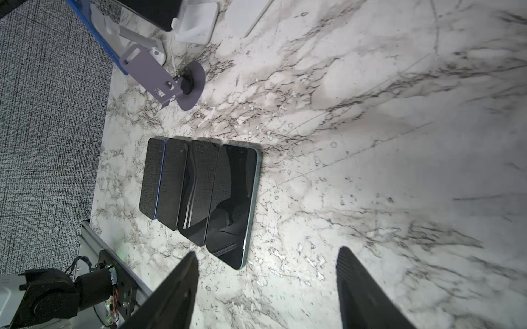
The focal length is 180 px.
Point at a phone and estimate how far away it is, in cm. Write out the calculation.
Pixel: (233, 200)
Opposite edges: (224, 261), (240, 146)
Size in the image = √((240 − 224)² + (261 − 146)²) = 116 px
Physical size ≈ 14.5 cm
Distance = focal length × physical size / size in the image = 180 × 14.5 / 116 = 22.5 cm
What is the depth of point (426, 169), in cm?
14.6
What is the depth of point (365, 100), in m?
0.175
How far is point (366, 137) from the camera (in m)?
0.171
